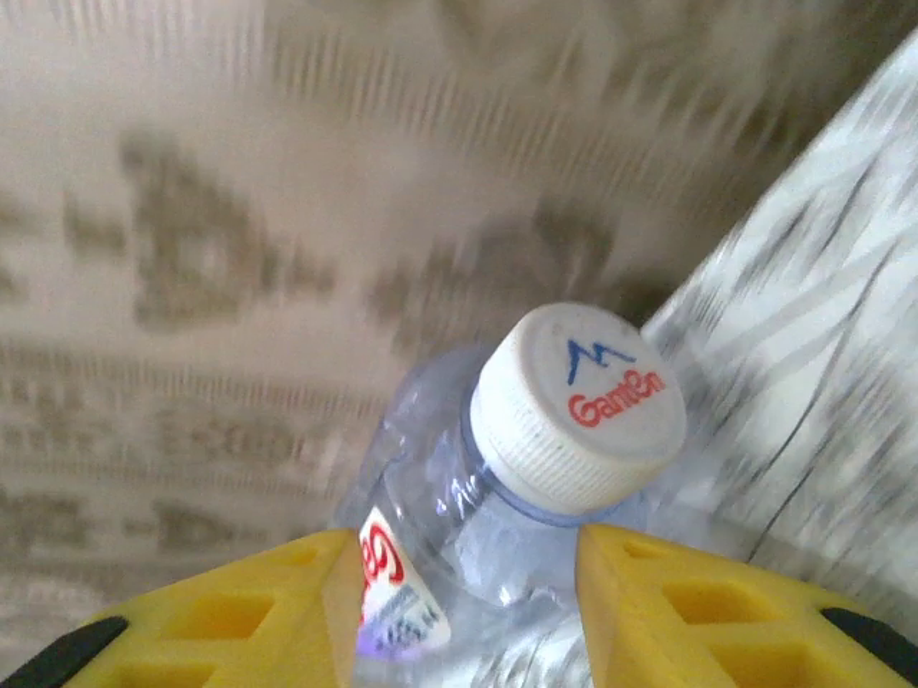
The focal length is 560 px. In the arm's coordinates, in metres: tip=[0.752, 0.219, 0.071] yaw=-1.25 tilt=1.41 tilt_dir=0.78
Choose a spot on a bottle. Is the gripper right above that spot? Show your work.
Bottle: pixel (521, 443)
Going straight down, the gripper lands at: (494, 559)
Gap right in the picture: about 0.022 m
Gap up in the picture: about 0.010 m
Picture right, in the arm's axes = (cos(yaw), sin(yaw)) = (cos(-1.25), sin(-1.25)) = (0.315, -0.949)
Picture up, in the arm's axes = (-sin(yaw), cos(yaw)) = (0.949, 0.315)
Move = gap right * picture right + gap up * picture up = 0.022 * (0.315, -0.949) + 0.010 * (0.949, 0.315) = (0.016, -0.018) m
Target = tip + move = (0.752, 0.219) + (0.016, -0.018) = (0.768, 0.201) m
Length of the move = sqrt(0.016^2 + (-0.018)^2) = 0.024 m
Lined up (within 0.02 m)? 0.024 >= 0.02, so no
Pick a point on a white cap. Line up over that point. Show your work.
White cap: pixel (578, 409)
Going straight down, the gripper lands at: (494, 559)
Gap right in the picture: about 0.029 m
Gap up in the picture: about 0.014 m
Picture right, in the arm's axes = (cos(yaw), sin(yaw)) = (cos(-1.25), sin(-1.25)) = (0.315, -0.949)
Picture up, in the arm's axes = (-sin(yaw), cos(yaw)) = (0.949, 0.315)
Move = gap right * picture right + gap up * picture up = 0.029 * (0.315, -0.949) + 0.014 * (0.949, 0.315) = (0.022, -0.023) m
Target = tip + move = (0.752, 0.219) + (0.022, -0.023) = (0.774, 0.196) m
Length of the move = sqrt(0.022^2 + (-0.023)^2) = 0.032 m
Lined up already (within 0.02 m)? 0.032 >= 0.02, so no
